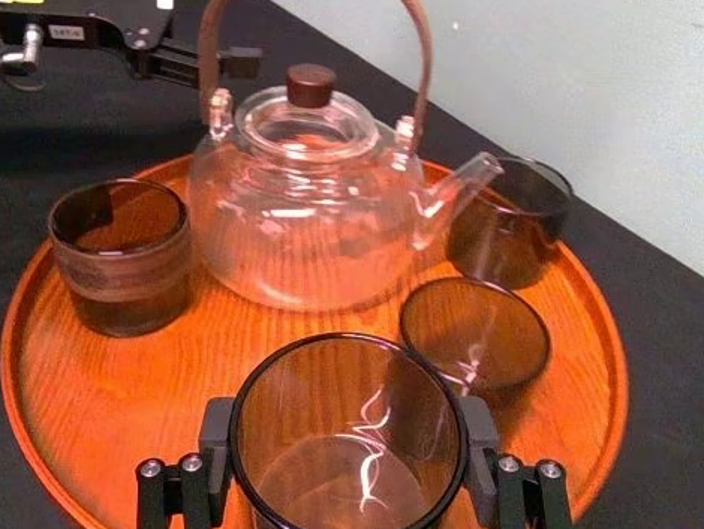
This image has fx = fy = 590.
Measured from the camera, the spot at (x=44, y=499) is 247 millimetres away.
Measured from the camera, the spot at (x=171, y=66) is 341 millimetres away.
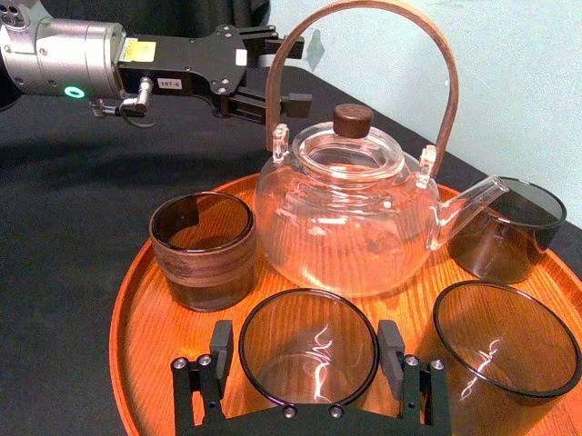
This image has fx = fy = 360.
Measured from the camera, the spot at (x=255, y=45) is 327 millimetres away.
Measured from the camera, the spot at (x=132, y=240) is 321 millimetres away.
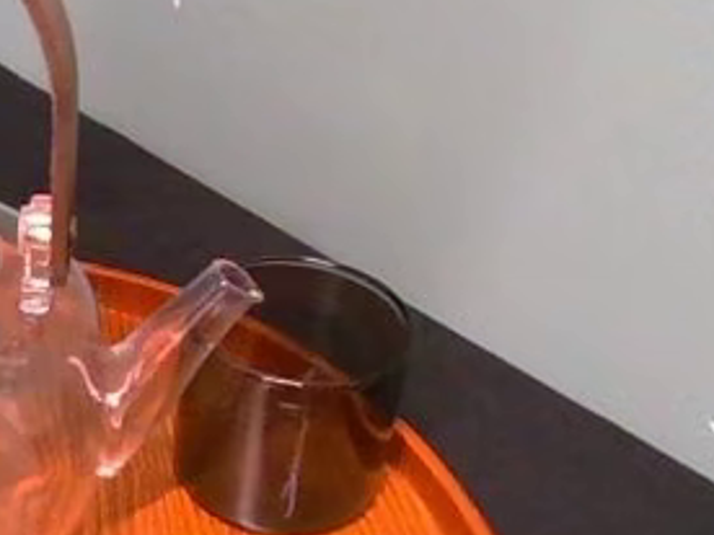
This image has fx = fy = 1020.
Measured from the camera, the spot at (x=133, y=102) is 547 millimetres away.
Measured from the camera, the spot at (x=438, y=363) is 415 millimetres away.
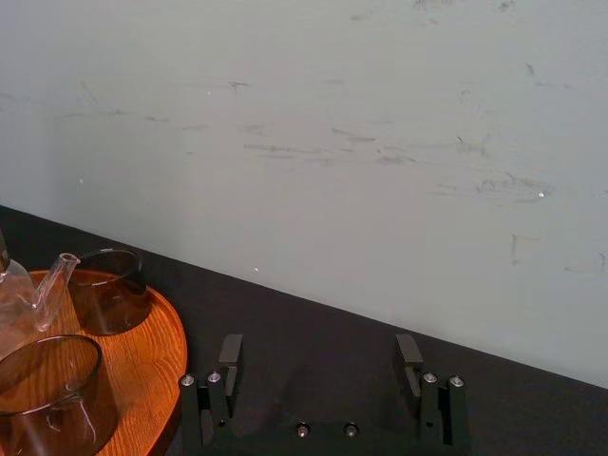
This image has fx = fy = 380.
Measured from the camera, the spot at (x=446, y=170) is 320 millimetres away.
Measured from the camera, the spot at (x=425, y=51) is 293 millimetres away.
